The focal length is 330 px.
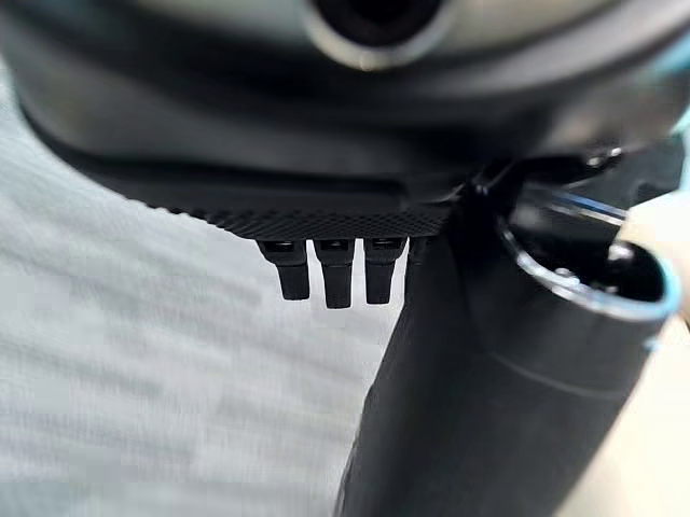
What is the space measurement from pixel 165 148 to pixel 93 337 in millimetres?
514

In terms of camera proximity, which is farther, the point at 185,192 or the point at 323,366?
the point at 323,366

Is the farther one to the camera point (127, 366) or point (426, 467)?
point (127, 366)

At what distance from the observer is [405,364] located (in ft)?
0.27

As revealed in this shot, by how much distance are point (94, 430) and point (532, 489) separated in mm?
518

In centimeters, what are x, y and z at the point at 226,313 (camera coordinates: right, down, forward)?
(-21.8, 7.0, 53.5)

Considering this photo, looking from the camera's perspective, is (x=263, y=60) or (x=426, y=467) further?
(x=426, y=467)

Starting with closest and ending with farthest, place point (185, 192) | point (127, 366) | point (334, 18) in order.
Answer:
point (334, 18), point (185, 192), point (127, 366)

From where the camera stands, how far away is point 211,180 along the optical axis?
0.197ft

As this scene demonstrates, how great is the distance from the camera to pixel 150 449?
423mm

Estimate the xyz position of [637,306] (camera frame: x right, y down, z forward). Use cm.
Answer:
(4.5, 0.6, 5.3)

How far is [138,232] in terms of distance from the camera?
0.51 metres

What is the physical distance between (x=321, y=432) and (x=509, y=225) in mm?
558

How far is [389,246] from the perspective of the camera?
4.81 inches

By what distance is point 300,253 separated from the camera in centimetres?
14.0

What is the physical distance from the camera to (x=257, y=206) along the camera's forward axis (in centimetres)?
6.8

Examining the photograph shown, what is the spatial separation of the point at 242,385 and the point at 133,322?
178 millimetres

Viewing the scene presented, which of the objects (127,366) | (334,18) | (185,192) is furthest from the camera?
(127,366)

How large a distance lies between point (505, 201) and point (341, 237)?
0.160ft

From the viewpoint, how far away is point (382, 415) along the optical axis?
3.52 inches

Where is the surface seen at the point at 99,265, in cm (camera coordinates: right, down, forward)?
(-37.5, -0.9, 47.1)

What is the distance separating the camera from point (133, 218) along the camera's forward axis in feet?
1.69

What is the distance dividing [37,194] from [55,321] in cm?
19.1
